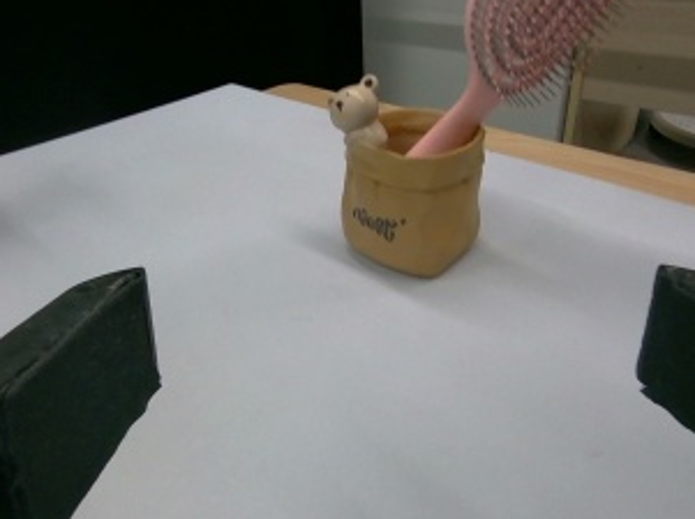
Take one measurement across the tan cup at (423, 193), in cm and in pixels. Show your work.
Real span ≈ 7.5 cm
Edge pixels: (345, 188), (477, 197)
Apparent span = √((477 - 345)² + (197 - 188)²) = 132 px
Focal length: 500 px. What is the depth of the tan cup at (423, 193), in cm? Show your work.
Distance = focal length · real span / apparent span = 500 · 7.5 / 132 = 28.4 cm
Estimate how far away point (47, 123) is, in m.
1.212
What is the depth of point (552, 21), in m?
0.248
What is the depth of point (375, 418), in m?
0.216
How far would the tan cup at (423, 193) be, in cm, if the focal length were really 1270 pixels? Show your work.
Distance = focal length · real span / apparent span = 1270 · 7.5 / 132 = 72.2 cm
